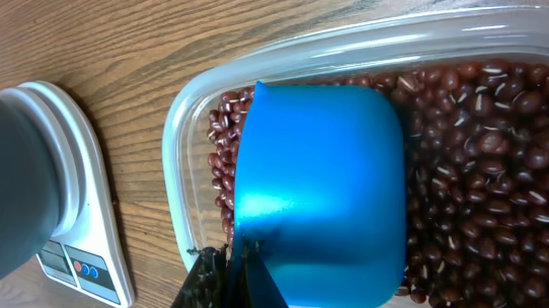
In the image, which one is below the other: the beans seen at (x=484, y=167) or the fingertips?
the fingertips
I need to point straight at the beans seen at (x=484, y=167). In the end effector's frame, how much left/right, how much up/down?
right: 7.9 centimetres, up: 2.2 centimetres
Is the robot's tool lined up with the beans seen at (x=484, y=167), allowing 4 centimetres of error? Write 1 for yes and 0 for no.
0
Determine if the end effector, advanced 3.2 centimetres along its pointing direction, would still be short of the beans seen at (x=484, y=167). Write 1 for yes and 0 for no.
0
